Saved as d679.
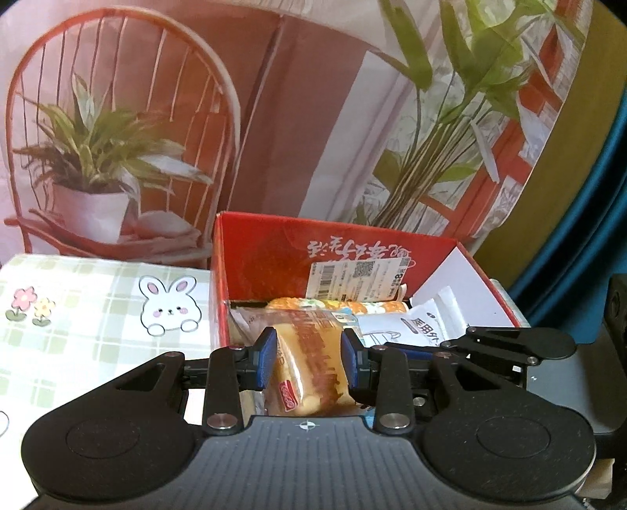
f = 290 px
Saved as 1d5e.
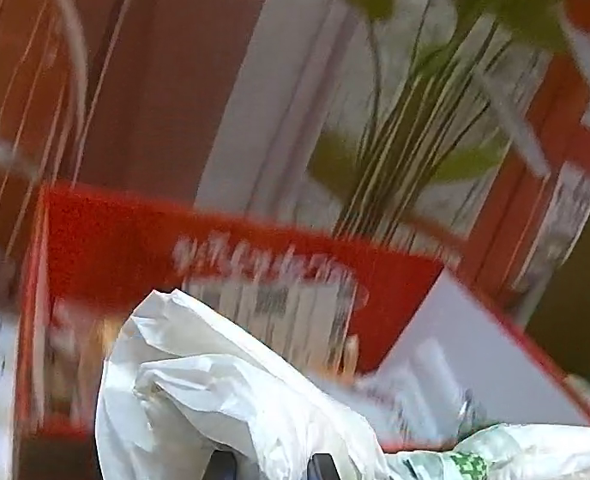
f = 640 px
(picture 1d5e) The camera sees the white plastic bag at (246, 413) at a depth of 130 millimeters.
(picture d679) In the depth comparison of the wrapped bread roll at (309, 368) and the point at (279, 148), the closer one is the wrapped bread roll at (309, 368).
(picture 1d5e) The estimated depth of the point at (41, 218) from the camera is 330 millimeters.
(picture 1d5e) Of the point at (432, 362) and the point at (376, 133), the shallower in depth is the point at (432, 362).
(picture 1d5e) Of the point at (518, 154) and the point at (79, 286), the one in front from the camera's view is the point at (79, 286).
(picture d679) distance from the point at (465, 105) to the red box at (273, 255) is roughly 348 millimeters
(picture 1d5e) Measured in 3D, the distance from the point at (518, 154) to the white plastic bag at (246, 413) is 534 millimeters.
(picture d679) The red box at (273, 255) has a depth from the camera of 283 millimeters.
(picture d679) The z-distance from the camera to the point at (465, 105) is 335 millimeters.
